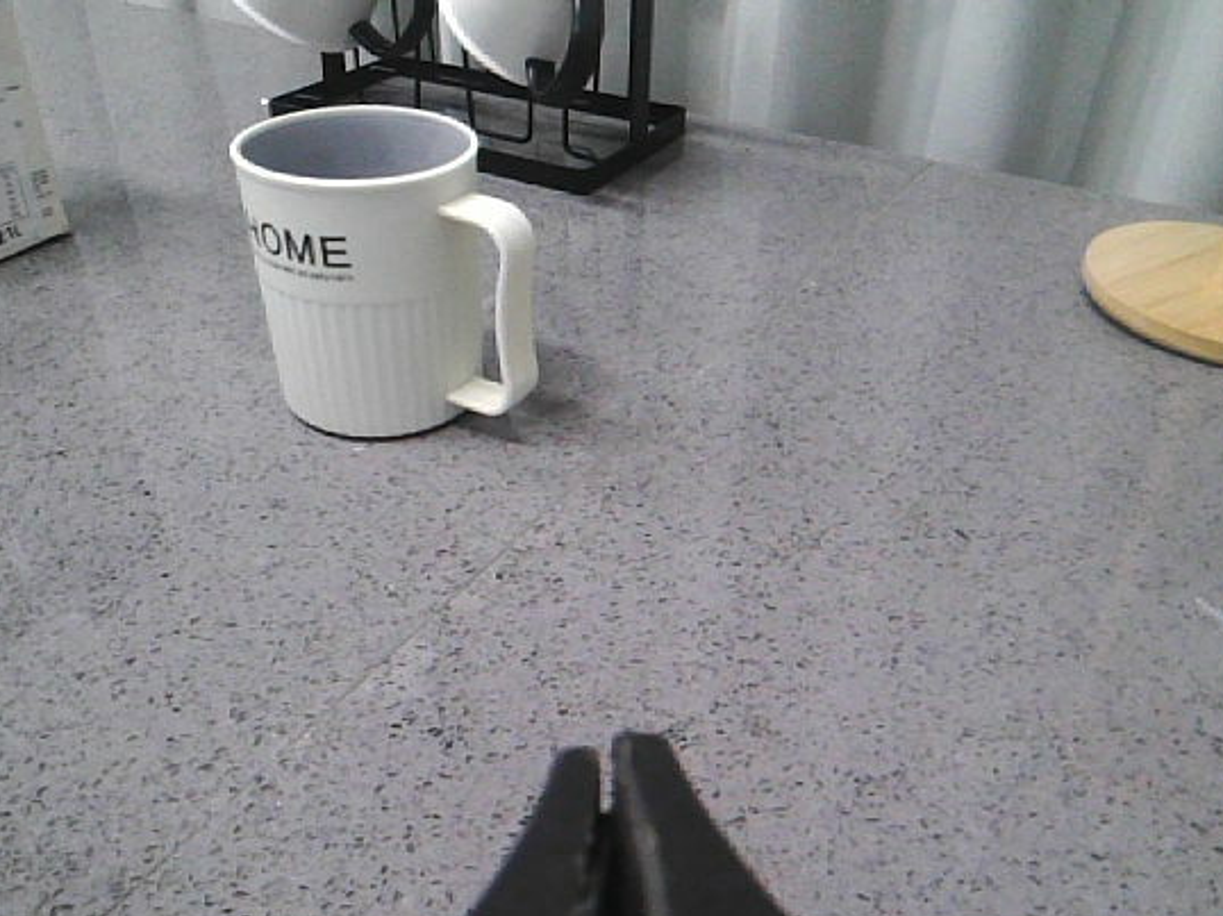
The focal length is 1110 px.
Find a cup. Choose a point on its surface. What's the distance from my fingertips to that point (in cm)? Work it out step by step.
Where the fingertips would meet: at (616, 824), depth ≈ 11.7 cm
Cup: at (369, 221), depth ≈ 33.8 cm
Forward = object depth - fingertip depth = 33.8 - 11.7 = 22.1 cm
Right of the fingertips ≈ -7.4 cm
Down from the fingertips ≈ -12.3 cm
Straight-line distance = sqrt(forward^2 + right^2 + down^2) = sqrt(22.1^2 + (-7.4)^2 + (-12.3)^2) = 26.4 cm
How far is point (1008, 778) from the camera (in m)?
0.28
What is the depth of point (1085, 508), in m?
0.37
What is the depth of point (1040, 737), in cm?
28.9
